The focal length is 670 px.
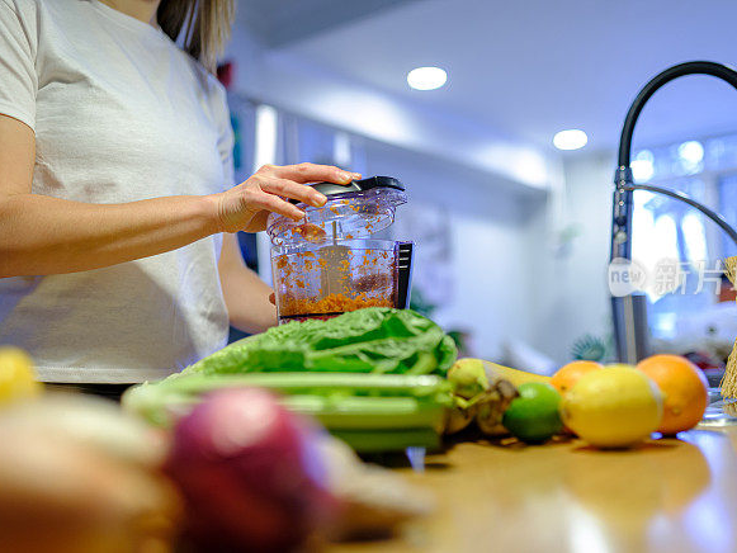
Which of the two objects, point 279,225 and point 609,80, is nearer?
point 279,225

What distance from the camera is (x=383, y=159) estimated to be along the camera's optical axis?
5.69 meters

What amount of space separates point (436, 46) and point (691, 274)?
360cm

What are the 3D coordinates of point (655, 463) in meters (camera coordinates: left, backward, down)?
(-0.25, -0.57, 0.16)

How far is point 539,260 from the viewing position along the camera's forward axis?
750cm

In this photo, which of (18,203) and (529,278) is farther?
(529,278)

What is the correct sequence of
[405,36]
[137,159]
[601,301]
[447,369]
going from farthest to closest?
[601,301], [405,36], [137,159], [447,369]

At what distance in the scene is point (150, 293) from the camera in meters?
1.10

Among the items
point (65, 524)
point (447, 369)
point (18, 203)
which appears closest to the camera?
point (65, 524)

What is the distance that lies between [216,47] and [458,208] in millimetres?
5312

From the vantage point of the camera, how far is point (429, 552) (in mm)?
340

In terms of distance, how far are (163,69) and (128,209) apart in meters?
0.42

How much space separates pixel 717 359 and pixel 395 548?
2.94 meters

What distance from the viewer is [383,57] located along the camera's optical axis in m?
4.58

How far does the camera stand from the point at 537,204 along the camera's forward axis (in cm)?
751

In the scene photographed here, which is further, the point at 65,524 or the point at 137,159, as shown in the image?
the point at 137,159

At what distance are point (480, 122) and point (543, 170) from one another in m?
1.33

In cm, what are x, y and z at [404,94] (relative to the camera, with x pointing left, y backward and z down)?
(-29, -535, -146)

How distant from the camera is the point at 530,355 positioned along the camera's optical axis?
18.8 ft

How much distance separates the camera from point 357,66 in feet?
15.6

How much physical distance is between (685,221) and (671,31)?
2.63 meters

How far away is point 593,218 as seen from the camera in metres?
7.10

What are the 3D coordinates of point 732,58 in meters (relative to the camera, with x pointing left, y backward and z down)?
(-2.54, -4.62, -1.52)
